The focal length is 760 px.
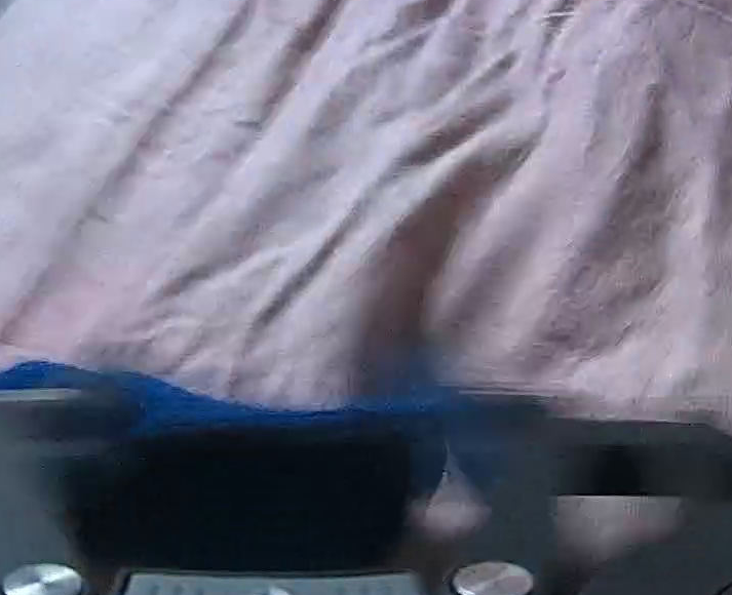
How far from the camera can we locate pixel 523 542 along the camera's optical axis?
0.220ft

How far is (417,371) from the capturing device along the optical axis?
169mm

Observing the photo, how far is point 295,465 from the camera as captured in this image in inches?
3.84

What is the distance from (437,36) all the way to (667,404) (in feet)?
0.484

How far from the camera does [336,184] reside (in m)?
0.208

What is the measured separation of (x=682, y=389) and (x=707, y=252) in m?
0.033

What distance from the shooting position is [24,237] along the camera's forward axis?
267 millimetres

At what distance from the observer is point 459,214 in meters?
0.187

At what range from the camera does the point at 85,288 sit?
0.224 meters

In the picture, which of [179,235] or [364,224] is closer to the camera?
[364,224]

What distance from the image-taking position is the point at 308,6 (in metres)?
0.278

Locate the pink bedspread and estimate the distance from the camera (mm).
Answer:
[586, 6], 210 mm

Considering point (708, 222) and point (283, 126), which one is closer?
point (708, 222)

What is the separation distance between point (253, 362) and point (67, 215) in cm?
12.3

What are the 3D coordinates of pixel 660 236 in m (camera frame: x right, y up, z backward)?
(0.065, 0.012, -0.160)

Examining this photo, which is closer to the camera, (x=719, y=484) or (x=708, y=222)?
(x=719, y=484)

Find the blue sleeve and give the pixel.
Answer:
[32, 380]

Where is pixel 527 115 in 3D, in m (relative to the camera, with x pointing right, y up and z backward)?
(0.044, 0.047, -0.197)

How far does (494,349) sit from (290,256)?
0.060 meters
